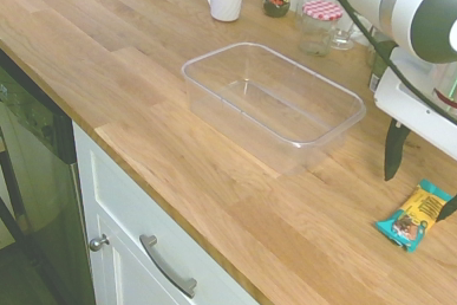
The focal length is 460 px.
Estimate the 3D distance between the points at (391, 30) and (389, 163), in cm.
25.0
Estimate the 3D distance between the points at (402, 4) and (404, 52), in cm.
17.7
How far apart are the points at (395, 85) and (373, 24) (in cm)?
13.9
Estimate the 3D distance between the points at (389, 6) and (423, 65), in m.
0.16
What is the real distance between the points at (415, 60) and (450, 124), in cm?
8.5
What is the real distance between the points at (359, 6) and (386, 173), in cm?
26.0
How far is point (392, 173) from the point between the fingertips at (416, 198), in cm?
4.3
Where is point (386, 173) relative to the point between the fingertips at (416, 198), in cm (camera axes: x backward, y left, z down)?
-1.6, 3.3, -3.1
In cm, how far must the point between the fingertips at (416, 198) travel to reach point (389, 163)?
5.6
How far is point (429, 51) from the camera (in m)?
0.39
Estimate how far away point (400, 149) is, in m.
0.59
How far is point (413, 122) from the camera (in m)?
0.55
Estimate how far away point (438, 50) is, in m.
0.38
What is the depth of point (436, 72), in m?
0.48
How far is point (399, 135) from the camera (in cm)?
58.3
